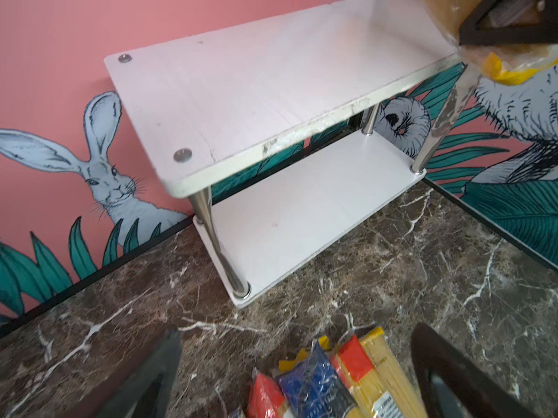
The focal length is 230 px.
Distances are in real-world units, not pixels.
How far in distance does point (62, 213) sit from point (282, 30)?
0.441 meters

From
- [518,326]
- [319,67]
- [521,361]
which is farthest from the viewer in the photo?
[518,326]

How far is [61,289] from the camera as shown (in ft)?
1.645

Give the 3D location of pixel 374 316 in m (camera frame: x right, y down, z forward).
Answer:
(0.175, 0.183, 0.425)

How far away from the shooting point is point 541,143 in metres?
0.423

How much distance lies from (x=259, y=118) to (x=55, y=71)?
1.011 feet

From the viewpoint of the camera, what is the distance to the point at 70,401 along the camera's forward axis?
387 millimetres

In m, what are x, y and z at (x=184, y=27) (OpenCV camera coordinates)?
(-0.142, -0.259, 0.360)

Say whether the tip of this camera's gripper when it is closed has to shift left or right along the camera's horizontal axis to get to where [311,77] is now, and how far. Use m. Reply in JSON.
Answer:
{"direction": "right", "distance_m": 0.026}

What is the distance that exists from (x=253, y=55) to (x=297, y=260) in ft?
0.992

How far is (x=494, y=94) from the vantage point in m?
0.445

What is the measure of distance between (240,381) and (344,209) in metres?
0.338

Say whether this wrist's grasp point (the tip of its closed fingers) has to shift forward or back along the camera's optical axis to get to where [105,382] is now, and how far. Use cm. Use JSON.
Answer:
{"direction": "back", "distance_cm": 2.6}

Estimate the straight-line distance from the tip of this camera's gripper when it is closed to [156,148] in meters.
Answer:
0.148

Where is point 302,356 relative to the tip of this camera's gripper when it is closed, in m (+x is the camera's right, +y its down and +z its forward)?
(0.035, 0.180, 0.299)

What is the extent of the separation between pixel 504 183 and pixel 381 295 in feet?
1.289

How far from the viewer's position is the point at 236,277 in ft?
1.055

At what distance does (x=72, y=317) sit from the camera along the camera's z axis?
1.489ft

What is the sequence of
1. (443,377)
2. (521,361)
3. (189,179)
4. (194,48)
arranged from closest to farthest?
1. (443,377)
2. (189,179)
3. (194,48)
4. (521,361)

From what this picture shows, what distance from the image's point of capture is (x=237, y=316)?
1.442 ft

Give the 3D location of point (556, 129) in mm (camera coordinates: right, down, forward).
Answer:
(514, -137, 396)

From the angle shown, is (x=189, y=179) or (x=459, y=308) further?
(x=459, y=308)

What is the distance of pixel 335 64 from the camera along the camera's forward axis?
0.768 ft

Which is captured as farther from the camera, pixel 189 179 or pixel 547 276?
pixel 547 276

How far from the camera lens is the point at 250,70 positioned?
229mm

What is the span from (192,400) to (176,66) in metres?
0.432

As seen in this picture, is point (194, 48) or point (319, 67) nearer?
point (319, 67)
